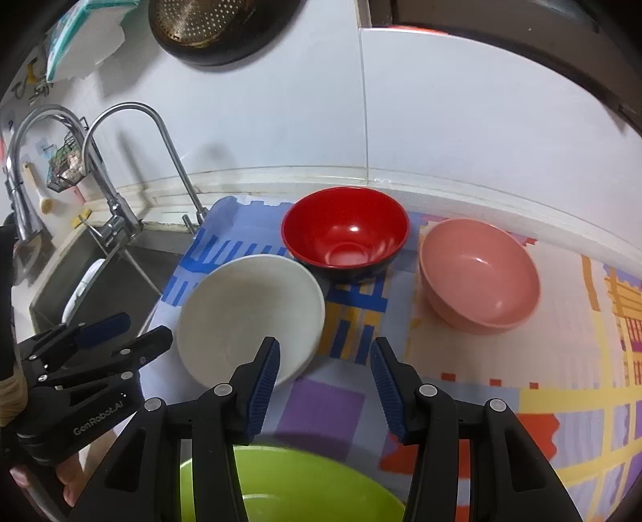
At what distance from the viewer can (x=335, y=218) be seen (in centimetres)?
26.7

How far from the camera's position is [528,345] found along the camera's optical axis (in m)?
0.18

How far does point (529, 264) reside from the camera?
0.593 ft

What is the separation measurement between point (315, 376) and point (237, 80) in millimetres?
347

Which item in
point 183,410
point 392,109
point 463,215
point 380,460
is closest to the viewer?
point 183,410

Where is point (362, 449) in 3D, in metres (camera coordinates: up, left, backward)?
(-0.131, -0.028, -0.154)

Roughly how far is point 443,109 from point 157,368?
0.42 m

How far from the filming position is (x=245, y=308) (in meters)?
0.23

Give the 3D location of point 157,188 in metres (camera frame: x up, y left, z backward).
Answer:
(0.185, 0.353, -0.413)

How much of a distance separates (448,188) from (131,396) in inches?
13.87

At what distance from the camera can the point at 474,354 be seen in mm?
187

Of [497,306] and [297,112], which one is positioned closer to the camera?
[497,306]

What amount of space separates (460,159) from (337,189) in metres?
0.15

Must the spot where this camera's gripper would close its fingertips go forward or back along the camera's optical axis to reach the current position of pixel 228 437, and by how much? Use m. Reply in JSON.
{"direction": "back", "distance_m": 0.070}

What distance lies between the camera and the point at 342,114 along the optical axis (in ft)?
0.79

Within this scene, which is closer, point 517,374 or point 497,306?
point 517,374

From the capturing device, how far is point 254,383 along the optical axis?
80mm

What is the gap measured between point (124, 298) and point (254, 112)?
1.133 feet

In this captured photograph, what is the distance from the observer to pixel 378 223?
0.826 feet

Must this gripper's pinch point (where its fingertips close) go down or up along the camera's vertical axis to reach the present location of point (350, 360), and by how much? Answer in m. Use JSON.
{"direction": "down", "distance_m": 0.035}

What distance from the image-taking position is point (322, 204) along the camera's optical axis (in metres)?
0.26

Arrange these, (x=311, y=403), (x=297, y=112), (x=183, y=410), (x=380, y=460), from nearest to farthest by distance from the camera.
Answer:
(x=183, y=410)
(x=380, y=460)
(x=311, y=403)
(x=297, y=112)

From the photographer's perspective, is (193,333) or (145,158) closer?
(193,333)

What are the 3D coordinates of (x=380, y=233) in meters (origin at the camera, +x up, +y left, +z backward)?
(0.045, -0.058, -0.252)

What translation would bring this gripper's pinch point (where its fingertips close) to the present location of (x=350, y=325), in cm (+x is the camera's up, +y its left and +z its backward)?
(-0.8, -2.3, -9.5)

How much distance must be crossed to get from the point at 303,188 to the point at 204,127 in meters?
0.19

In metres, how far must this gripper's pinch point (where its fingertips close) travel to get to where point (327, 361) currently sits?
0.08
